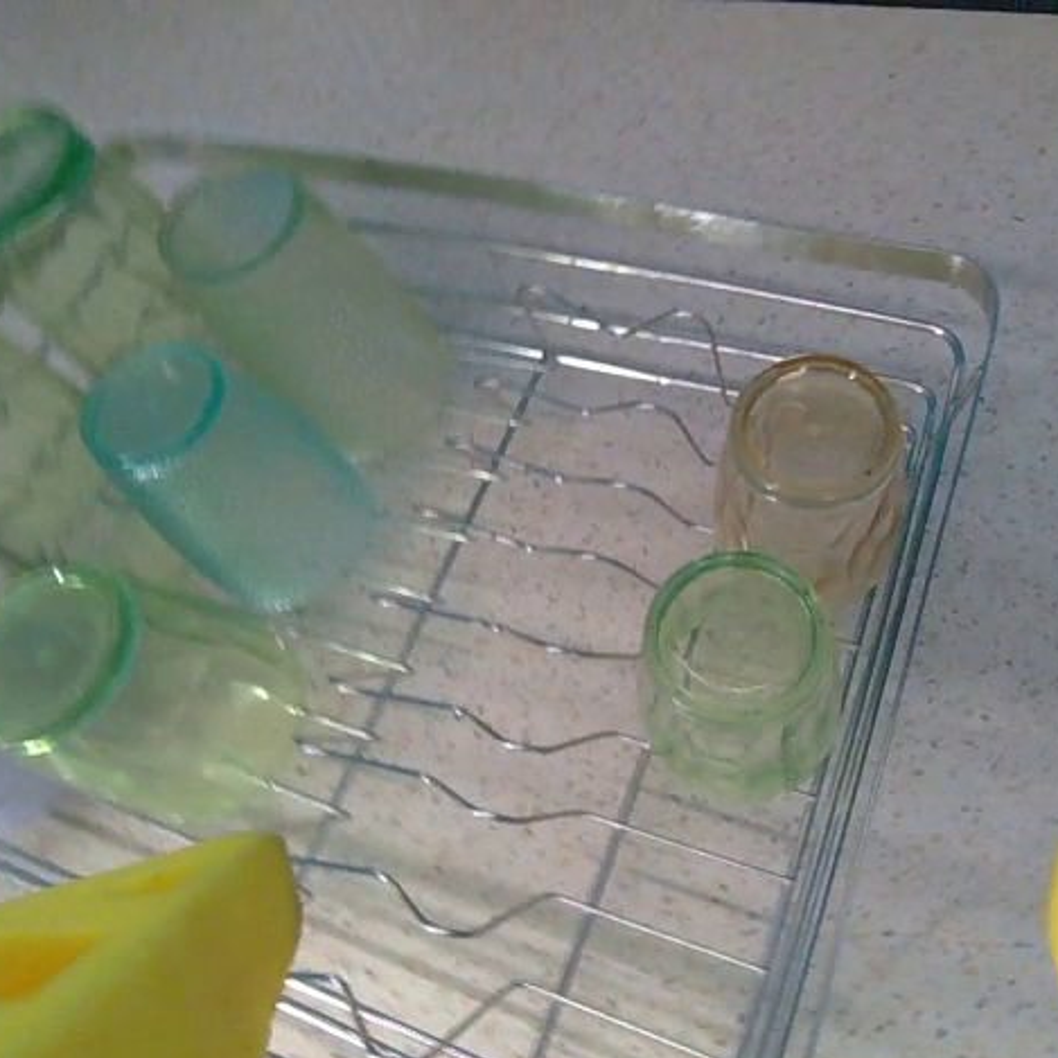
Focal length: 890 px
Which way, leftward or rightward in the camera's view, must the tan tumbler near column 813, row 452 be slid to knock into the teal tumbler near column 228, row 463?
Answer:
Leftward
To group a napkin with the teal tumbler near column 228, row 463, which side of the photo, left or right, should it be placed on?
Answer:
Left
